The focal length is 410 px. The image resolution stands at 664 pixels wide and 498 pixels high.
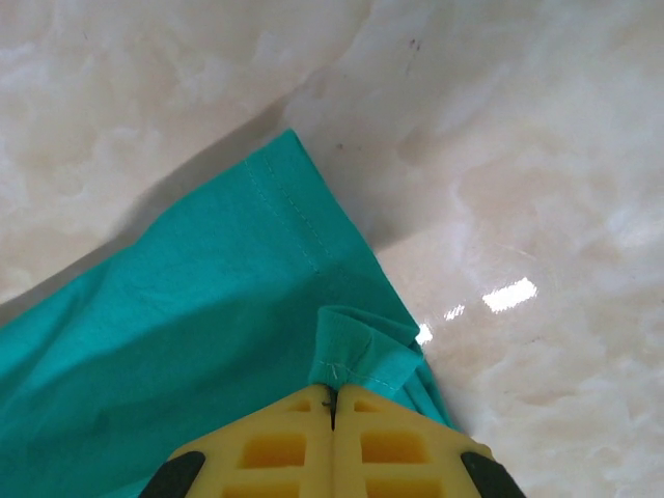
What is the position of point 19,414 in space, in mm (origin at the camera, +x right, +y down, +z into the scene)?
(-134, 69, 173)

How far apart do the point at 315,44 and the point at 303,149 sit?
0.033m

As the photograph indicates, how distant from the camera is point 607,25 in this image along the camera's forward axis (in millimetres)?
124

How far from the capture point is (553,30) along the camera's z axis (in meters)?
0.125

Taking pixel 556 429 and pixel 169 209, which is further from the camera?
pixel 556 429

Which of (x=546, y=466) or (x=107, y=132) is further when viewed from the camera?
(x=546, y=466)

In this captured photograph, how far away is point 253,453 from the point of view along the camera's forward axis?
7.1 cm

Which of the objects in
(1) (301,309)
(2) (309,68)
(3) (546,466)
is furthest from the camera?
(3) (546,466)

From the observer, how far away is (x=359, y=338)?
0.111 metres

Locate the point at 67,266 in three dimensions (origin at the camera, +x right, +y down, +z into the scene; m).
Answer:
(-0.102, 0.005, 0.157)

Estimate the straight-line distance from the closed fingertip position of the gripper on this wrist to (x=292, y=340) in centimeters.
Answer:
6.5

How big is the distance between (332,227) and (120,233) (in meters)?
0.080

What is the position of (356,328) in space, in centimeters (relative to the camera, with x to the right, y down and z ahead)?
(0.7, 2.1, 11.2)

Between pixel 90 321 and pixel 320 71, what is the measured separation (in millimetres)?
127

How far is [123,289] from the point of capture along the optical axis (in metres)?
0.153

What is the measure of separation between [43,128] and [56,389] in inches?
4.18

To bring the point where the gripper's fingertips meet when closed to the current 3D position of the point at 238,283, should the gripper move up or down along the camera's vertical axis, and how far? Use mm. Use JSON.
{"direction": "up", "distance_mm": 24}

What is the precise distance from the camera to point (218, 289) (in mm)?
152

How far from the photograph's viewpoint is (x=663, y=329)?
0.155m

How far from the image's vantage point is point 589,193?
0.460 feet

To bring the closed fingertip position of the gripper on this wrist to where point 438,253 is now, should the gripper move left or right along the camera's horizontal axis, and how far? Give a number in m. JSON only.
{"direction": "right", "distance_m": 0.038}

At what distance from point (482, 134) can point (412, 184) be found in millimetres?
28

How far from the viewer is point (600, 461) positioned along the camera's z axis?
0.574 ft

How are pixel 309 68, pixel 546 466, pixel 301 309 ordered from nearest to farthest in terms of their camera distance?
pixel 309 68 → pixel 301 309 → pixel 546 466

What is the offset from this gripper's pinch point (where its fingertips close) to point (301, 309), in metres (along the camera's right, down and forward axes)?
(-0.012, -0.014, 0.059)

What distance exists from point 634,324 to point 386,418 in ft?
0.436

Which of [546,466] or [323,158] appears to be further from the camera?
[546,466]
